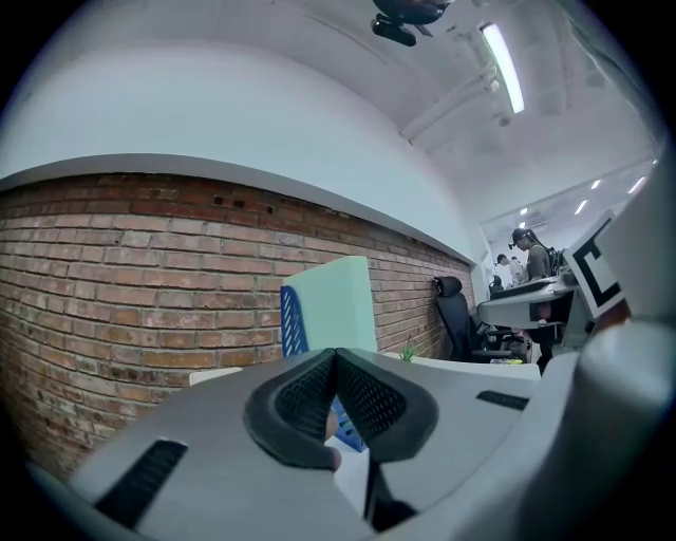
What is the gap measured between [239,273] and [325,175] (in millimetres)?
474

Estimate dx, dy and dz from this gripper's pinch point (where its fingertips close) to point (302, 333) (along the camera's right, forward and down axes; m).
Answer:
(-0.077, 0.201, 0.073)

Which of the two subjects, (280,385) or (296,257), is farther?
(296,257)

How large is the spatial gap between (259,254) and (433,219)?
4.297 ft

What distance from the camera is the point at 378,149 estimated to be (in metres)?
0.91

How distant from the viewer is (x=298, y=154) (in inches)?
20.04

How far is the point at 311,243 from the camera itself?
63.2 centimetres

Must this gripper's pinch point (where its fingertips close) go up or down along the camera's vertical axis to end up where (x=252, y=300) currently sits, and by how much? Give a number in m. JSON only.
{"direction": "down", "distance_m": 0.038}

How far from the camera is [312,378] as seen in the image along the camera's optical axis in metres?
0.08

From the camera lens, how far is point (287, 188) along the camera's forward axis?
530 mm

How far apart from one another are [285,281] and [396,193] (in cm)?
85.0

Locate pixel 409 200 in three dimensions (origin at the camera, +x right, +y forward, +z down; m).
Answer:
(0.485, 0.958, -0.479)

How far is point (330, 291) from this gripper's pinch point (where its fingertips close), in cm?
16.3

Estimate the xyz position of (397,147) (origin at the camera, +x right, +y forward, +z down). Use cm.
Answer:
(54.7, 116.4, -111.7)

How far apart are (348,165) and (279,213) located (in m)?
0.40

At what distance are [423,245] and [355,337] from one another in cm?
127.1

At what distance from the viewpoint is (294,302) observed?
1.138 ft

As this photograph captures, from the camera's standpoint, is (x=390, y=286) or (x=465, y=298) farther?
(x=465, y=298)

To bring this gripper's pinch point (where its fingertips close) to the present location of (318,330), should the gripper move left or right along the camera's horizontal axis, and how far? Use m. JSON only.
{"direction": "left", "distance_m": 0.041}

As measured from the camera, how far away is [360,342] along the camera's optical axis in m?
0.23

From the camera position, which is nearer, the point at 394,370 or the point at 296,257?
the point at 394,370

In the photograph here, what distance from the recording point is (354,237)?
780 mm

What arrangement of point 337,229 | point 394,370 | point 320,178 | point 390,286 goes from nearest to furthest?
point 394,370, point 320,178, point 337,229, point 390,286

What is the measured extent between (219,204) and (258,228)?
6.52 inches

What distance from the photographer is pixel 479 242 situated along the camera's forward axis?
2132 millimetres

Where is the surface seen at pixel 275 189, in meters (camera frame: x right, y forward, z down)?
(-0.225, 0.527, -0.302)

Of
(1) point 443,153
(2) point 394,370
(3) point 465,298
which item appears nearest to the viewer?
(2) point 394,370
